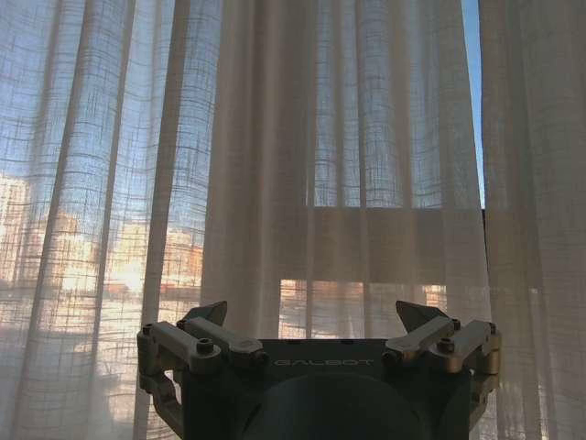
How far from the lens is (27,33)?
6.384 ft

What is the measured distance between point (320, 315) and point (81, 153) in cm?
174.5

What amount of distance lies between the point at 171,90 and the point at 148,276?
118.7cm

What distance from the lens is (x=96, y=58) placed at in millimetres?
2337

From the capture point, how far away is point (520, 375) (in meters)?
1.816

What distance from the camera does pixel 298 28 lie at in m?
2.356

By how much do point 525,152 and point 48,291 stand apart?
9.136 feet

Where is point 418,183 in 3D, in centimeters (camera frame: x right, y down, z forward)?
(74.6, -24.6, 216.3)

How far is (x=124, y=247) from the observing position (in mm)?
2158

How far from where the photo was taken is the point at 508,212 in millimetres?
1982

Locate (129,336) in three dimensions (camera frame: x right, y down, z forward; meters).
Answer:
(-0.923, 0.627, 2.008)

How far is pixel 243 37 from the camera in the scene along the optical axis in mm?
2388

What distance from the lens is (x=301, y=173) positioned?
7.220ft

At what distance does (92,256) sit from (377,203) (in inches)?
66.97

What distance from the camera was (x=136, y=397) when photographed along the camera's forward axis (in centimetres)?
189.2

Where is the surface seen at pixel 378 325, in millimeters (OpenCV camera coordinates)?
(470, 565, 2014)

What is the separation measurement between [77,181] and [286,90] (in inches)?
55.04

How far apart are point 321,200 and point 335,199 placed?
0.082m
